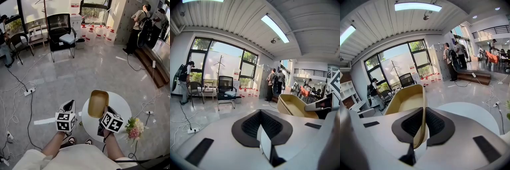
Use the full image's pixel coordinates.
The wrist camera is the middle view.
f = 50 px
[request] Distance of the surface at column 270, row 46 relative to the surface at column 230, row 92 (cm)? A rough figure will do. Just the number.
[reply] 273
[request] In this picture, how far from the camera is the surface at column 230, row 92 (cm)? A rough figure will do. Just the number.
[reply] 139
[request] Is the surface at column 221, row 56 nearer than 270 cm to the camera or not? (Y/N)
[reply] Y
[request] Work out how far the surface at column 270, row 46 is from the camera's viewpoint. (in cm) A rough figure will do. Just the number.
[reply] 210
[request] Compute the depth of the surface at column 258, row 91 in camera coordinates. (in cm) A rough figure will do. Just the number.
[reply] 234
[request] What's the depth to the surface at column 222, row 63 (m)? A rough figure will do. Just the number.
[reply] 1.95
